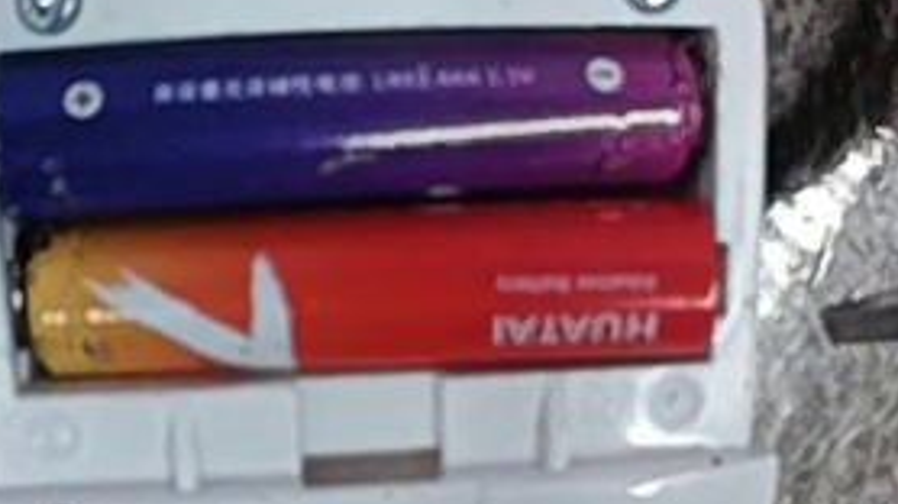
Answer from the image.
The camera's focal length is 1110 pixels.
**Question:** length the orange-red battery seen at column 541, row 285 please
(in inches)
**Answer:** about 1.7 in

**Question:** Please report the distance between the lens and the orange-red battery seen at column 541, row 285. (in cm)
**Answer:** about 6.6 cm

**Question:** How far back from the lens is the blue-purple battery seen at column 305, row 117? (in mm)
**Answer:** about 63 mm

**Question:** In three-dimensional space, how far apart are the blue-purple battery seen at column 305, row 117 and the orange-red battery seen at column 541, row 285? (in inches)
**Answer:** about 0.7 in

